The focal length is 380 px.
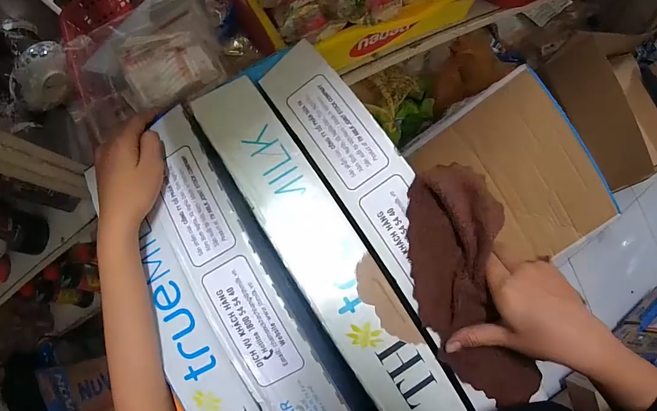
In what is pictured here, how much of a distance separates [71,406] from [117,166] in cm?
66.5

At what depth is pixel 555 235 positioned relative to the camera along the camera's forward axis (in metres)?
0.54

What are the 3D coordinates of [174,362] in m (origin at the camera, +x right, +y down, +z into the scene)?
(-0.132, 0.135, 0.286)

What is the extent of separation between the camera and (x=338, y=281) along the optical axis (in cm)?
29.9

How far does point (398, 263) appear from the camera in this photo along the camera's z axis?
30.5cm

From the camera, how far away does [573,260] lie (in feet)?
4.08

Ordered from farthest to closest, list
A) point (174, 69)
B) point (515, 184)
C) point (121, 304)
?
point (515, 184), point (174, 69), point (121, 304)

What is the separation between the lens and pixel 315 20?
1.137 feet

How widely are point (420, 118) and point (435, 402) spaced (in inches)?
21.90

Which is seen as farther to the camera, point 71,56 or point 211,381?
point 71,56

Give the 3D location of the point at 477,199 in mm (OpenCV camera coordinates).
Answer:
(120, -6, 287)

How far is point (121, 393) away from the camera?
0.25 metres

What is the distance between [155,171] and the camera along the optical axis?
298 mm

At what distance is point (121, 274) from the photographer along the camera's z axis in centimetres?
27.2

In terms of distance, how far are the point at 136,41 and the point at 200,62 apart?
0.09 metres

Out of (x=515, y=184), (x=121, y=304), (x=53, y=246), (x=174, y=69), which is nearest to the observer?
(x=121, y=304)

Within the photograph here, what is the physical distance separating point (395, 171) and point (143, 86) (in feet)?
0.97

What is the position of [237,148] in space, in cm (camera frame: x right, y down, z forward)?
(-8.0, -5.0, 32.2)

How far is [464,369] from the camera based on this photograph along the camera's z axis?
0.929 ft

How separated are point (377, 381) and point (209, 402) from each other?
0.471ft

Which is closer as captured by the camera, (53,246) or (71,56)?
(71,56)

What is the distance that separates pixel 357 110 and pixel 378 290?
15.3 centimetres

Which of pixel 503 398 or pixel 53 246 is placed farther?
pixel 53 246
